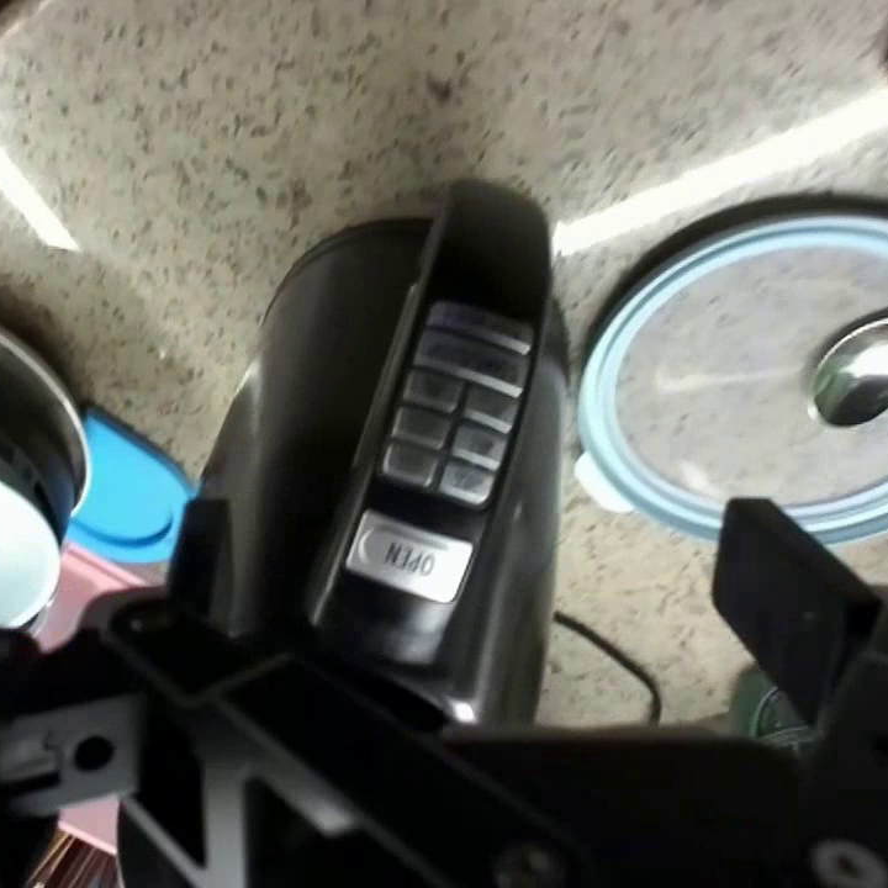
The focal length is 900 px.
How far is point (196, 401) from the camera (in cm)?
52.1
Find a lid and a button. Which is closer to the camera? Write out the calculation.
Lid: pixel (132, 507), depth ~ 58.0 cm
Button: pixel (406, 556), depth ~ 23.7 cm
Comparison: 23.7 < 58.0
Closer to the camera: button
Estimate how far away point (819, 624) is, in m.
0.131
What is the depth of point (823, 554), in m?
0.135
